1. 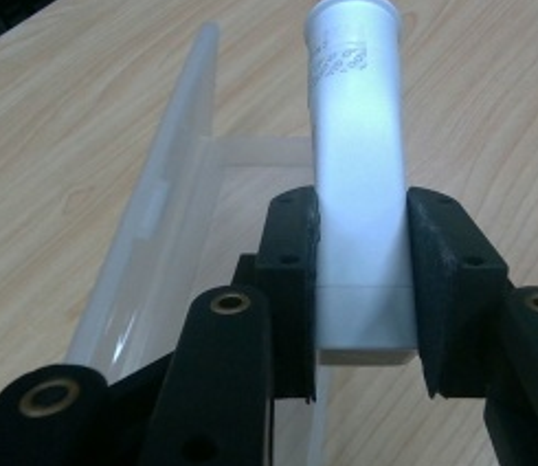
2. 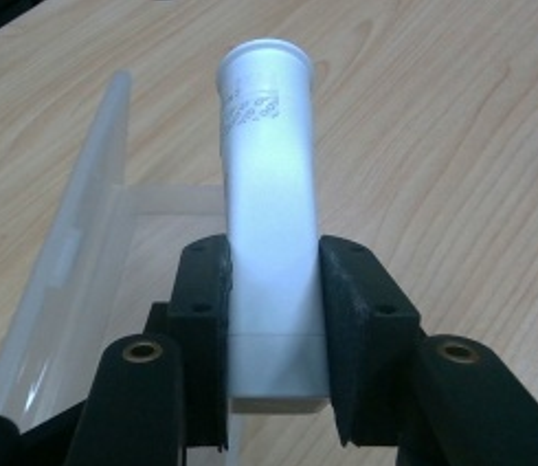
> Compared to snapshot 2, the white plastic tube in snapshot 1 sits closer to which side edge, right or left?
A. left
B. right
B.
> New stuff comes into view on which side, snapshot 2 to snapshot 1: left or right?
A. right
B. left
B.
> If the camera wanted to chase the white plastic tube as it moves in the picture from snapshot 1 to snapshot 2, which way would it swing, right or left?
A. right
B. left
B.
